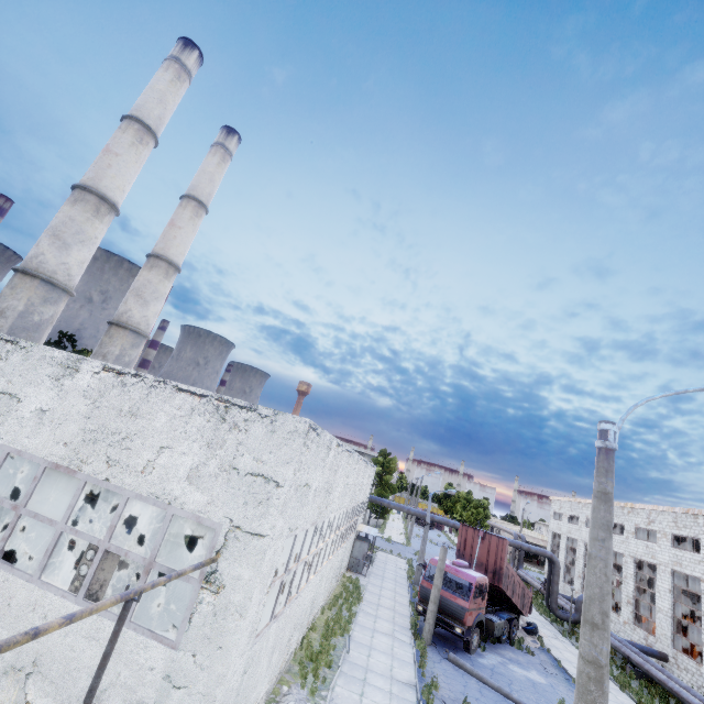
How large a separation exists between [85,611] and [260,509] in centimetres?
378

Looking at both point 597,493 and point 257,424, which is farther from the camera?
point 257,424

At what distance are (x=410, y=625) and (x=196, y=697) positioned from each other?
1601 centimetres

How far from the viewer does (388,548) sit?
4044 centimetres

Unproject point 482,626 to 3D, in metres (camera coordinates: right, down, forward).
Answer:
(7.09, 14.92, 19.14)

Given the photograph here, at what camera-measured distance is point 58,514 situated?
45.3 ft

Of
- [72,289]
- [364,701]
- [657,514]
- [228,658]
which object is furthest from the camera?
[657,514]

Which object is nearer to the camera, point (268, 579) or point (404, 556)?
point (268, 579)

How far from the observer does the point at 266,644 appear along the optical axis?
369 inches

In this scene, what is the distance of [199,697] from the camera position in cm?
699

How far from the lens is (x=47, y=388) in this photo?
9.91 metres

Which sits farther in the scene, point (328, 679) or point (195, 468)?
point (328, 679)

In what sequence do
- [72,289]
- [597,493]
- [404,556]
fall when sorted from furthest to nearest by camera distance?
[404,556]
[72,289]
[597,493]

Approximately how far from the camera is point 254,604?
769cm

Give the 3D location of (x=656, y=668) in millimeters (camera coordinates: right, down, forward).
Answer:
(18793, 19541, 21750)

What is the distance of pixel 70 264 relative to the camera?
68.4ft

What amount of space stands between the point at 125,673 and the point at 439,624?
54.0 ft

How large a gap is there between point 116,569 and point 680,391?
11861 mm

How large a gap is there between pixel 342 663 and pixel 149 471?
11782mm

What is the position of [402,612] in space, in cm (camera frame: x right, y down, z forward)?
(307, 1596, 2159)

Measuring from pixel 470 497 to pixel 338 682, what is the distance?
74.3 metres

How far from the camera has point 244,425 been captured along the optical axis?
28.9 ft

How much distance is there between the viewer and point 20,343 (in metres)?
10.6
